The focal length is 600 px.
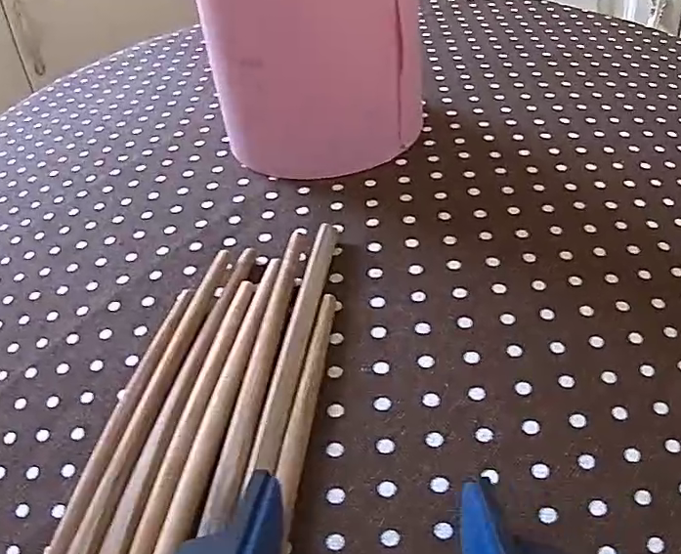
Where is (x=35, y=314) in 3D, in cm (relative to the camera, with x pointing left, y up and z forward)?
(10.7, -1.1, 19.2)

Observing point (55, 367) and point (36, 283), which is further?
point (36, 283)

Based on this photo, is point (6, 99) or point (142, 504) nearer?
point (142, 504)

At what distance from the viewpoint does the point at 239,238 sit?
0.674 feet

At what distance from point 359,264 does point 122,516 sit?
0.337 feet

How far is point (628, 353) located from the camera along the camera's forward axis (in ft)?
0.50

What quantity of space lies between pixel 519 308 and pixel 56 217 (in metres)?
0.18

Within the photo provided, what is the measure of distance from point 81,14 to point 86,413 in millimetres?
948

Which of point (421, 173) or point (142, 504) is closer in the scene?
point (142, 504)

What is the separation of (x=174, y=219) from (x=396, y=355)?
10.5 centimetres

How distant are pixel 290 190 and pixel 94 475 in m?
0.12

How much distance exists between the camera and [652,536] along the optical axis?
114mm

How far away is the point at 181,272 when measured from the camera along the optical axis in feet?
0.64

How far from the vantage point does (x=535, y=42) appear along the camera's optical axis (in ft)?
1.01

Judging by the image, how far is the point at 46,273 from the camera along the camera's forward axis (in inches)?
8.15

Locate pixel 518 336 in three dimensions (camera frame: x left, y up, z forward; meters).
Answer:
(-0.049, -0.016, 0.161)

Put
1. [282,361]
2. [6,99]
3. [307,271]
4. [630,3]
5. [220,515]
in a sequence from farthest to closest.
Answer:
[6,99]
[630,3]
[307,271]
[282,361]
[220,515]

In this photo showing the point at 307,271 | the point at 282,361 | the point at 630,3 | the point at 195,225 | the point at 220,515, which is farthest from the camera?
the point at 630,3

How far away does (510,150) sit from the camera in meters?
0.23

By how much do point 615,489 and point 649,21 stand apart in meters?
0.58

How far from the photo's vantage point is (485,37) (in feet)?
1.03

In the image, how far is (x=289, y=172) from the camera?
226 millimetres

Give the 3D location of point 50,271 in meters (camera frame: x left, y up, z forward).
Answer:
(0.108, 0.004, 0.208)
